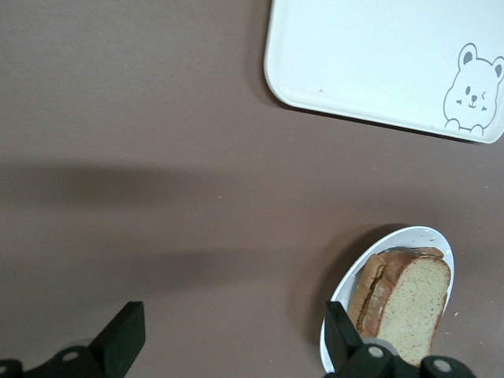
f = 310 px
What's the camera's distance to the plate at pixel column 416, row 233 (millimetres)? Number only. 351
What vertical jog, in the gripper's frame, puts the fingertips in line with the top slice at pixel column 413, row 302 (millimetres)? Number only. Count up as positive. -74
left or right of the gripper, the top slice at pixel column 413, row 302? right
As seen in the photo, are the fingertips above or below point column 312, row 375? above
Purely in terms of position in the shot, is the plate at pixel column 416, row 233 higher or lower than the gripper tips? higher
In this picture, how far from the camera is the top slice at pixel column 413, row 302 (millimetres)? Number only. 333
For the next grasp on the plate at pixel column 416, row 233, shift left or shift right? right
